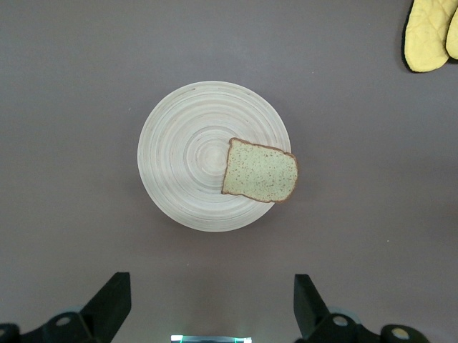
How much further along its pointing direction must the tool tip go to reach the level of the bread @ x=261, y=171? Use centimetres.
38.3
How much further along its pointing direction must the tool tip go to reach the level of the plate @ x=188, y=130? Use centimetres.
40.1
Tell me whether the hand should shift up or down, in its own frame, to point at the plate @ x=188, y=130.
up
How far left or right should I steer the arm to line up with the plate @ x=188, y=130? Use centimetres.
7.6 to the left
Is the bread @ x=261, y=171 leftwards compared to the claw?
No.
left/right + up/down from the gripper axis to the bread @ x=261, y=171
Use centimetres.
6.9 to the right / 3.4 up
